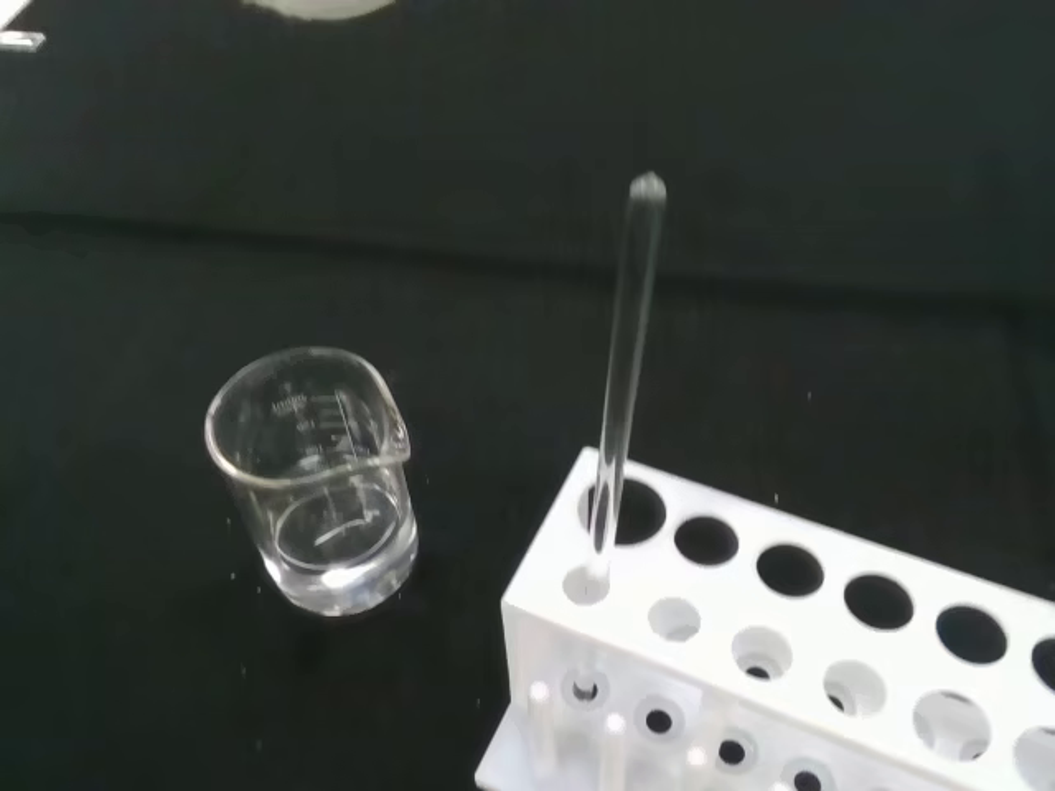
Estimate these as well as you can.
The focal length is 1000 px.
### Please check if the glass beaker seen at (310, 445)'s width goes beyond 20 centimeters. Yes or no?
No.

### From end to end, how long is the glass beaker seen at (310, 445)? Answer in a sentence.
I'd put the glass beaker seen at (310, 445) at 11.2 centimeters.

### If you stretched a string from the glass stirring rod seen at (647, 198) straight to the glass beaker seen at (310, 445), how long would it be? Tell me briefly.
roughly 25.1 centimeters

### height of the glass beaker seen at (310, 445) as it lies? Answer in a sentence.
It stands 9.8 centimeters high.

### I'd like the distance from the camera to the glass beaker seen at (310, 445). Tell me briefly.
Approximately 42.4 centimeters.

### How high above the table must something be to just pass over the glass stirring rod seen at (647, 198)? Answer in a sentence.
It reaches 24.5 centimeters.

